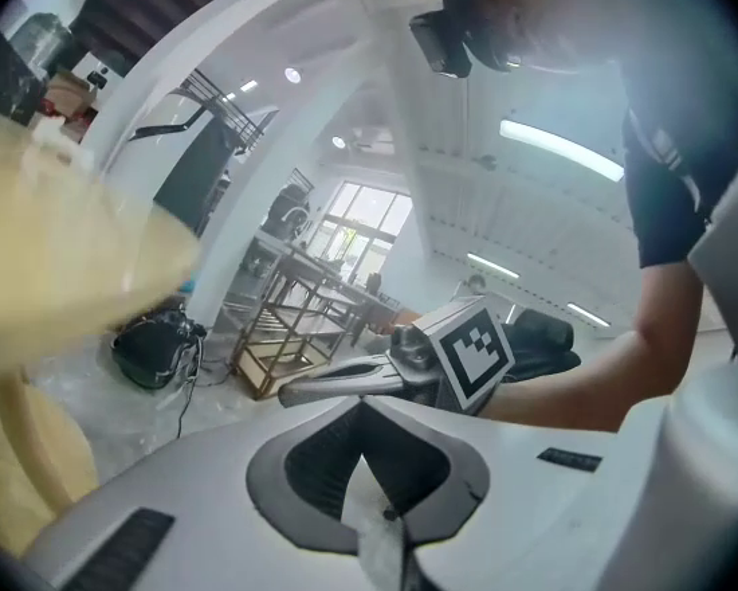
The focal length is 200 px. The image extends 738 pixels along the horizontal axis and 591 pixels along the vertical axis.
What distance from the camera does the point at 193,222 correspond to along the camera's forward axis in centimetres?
107.7

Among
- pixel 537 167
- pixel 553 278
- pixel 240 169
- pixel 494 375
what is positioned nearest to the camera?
pixel 494 375

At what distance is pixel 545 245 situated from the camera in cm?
285.1

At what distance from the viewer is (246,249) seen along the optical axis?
3.709 ft

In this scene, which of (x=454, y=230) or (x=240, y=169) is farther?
(x=454, y=230)

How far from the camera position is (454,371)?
13.3 cm

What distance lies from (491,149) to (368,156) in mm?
4692

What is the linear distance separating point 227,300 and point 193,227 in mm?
573

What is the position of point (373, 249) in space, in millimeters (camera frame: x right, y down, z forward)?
(134, -1300, 5581)

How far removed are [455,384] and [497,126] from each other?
2.659 meters

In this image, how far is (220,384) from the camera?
2.841 ft

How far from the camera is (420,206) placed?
3549mm

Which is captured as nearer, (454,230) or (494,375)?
(494,375)

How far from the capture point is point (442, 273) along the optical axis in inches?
210.61

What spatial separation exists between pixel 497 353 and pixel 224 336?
1.661 m

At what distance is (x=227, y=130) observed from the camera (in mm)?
964

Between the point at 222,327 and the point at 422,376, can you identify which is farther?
the point at 222,327

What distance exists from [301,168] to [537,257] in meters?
7.794

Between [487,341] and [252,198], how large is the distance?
130.6cm

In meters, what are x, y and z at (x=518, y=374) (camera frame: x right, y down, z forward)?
(0.824, 0.434, 0.935)

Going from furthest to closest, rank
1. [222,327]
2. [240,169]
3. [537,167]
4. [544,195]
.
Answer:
[544,195] > [537,167] > [222,327] > [240,169]

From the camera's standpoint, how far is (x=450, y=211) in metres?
3.603

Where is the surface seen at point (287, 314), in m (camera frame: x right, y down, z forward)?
(-0.457, 0.111, 1.093)
